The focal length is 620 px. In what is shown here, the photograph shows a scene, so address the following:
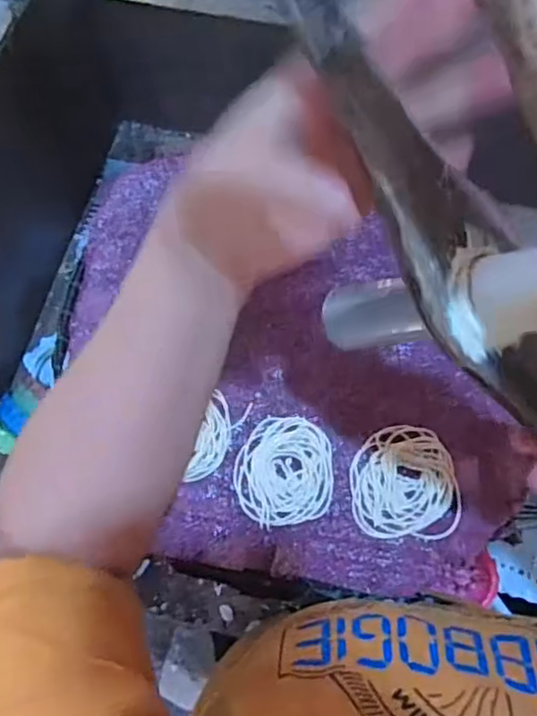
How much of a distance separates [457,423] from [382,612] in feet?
0.49

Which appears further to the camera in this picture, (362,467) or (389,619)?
(362,467)

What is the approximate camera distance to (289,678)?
0.946ft

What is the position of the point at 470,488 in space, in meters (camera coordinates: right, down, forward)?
(0.136, 0.088, 0.415)

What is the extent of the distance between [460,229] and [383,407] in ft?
0.68

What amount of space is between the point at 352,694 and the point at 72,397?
0.608ft

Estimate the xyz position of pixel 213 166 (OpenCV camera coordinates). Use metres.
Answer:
(-0.022, -0.079, 0.257)

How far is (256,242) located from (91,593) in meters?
0.17

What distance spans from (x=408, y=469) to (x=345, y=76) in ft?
0.91

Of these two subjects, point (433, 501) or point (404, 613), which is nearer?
point (404, 613)

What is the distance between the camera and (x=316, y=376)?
0.45 m

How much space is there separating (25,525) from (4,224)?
0.38m

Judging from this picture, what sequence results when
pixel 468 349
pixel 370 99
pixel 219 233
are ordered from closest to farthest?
1. pixel 370 99
2. pixel 468 349
3. pixel 219 233

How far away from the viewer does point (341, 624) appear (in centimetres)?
32.8

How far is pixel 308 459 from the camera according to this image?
425mm

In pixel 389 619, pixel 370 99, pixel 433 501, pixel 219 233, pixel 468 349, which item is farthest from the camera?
pixel 433 501

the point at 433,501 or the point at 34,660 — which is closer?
the point at 34,660

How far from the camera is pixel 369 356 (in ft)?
1.47

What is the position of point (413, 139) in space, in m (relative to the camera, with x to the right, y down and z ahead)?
(0.056, -0.084, 0.239)

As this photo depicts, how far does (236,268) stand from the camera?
0.955 feet

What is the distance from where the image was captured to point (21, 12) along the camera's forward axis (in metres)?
0.54

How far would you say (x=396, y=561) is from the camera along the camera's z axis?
395mm

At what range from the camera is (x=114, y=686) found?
24.0cm
